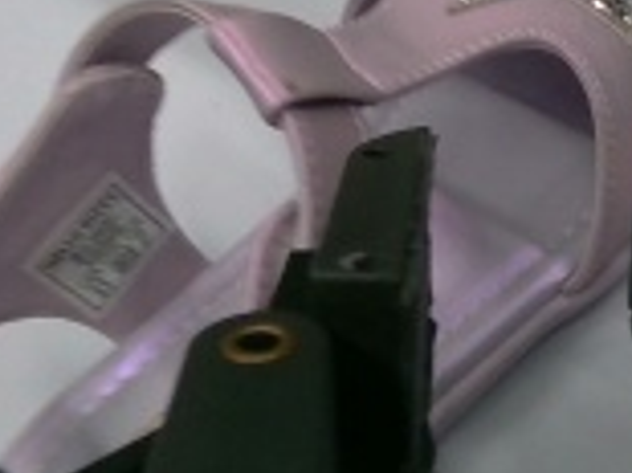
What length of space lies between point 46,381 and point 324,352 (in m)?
0.127

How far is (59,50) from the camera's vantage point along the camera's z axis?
0.774 ft

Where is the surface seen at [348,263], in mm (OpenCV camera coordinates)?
(3, 2, 74)

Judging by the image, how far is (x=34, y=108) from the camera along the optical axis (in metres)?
0.226

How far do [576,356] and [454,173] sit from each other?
4.5 centimetres

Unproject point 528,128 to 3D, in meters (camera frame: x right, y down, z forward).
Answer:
(0.044, -0.022, 0.179)

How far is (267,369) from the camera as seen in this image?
0.221 ft

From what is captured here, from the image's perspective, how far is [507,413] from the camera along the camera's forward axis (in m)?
0.154

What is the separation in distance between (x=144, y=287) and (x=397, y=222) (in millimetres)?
80

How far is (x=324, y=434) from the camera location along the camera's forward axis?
0.199 ft

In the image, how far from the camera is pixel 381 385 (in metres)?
0.072

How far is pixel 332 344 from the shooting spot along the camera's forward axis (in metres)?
0.070

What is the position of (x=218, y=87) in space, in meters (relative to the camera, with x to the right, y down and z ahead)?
(-0.022, -0.036, 0.214)

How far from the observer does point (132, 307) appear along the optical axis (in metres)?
0.150

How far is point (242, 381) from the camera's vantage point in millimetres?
66
